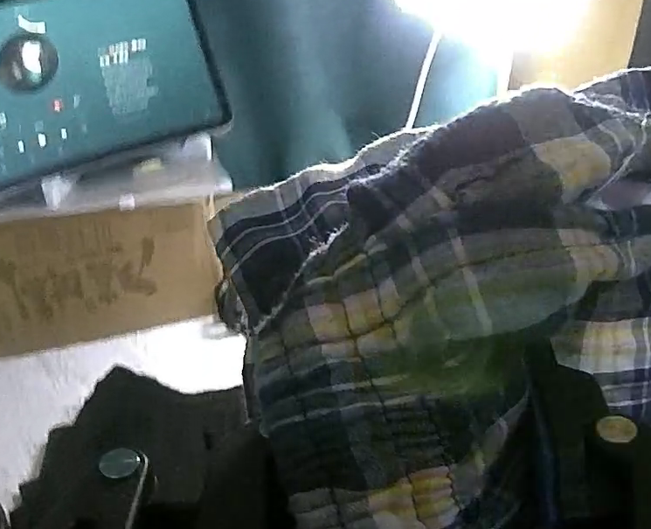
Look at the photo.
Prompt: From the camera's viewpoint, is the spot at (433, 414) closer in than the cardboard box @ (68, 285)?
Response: Yes

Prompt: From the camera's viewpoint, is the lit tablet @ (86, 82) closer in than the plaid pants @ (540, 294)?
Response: No

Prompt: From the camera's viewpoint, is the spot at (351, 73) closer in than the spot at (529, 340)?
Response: No

